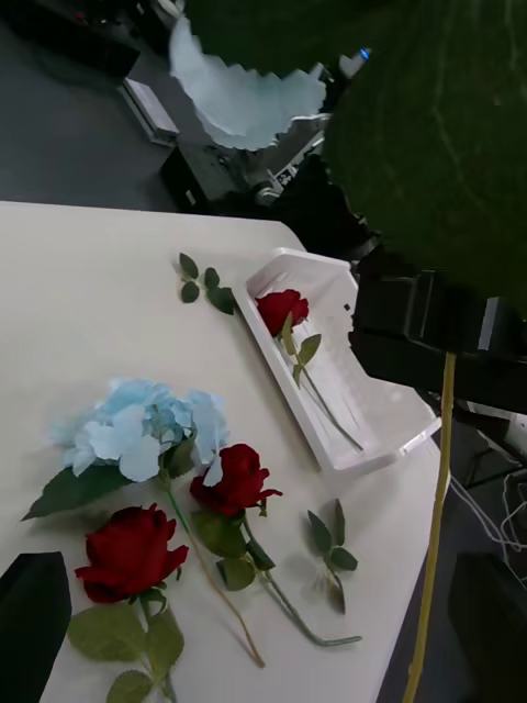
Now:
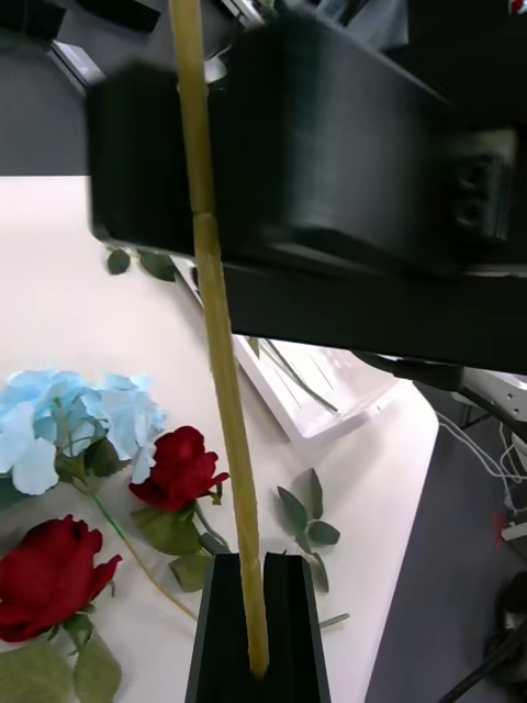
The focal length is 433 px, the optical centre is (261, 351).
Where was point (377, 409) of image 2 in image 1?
[403, 451]
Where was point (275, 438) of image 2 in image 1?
[307, 467]
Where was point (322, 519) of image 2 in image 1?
[343, 546]
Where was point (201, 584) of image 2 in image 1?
[242, 586]
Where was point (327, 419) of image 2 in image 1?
[354, 456]
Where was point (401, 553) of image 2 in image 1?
[410, 591]
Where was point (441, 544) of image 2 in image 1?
[435, 602]
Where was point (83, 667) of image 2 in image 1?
[154, 633]
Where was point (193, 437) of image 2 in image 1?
[249, 454]
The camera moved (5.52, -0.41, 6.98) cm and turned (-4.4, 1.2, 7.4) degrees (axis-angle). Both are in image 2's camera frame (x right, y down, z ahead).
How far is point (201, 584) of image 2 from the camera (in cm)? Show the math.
Match in image 1: (242, 586)
Lens distortion: small
Without the rotation = (242, 586) rotated by (4.4, -1.2, -7.4) degrees = (261, 546)
Parallax in x = 261 - 201 = 60 px
Pixels from centre = 261 - 261 = 0 px
Depth = (focal length * move right - pixels from centre * move ahead) / parallax = (433 * 5.52 - 0 * 6.98) / 60 = (2390.16 - 0) / 60 = 2390.16 / 60 = 39.8 cm
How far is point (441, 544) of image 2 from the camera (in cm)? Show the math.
Match in image 1: (435, 602)
Lens distortion: small
Without the rotation = (435, 602) rotated by (4.4, -1.2, -7.4) degrees = (446, 535)
Parallax in y = 535 - 544 = -9 px, too small to triangulate
Depth by eye ~ 205.8 cm
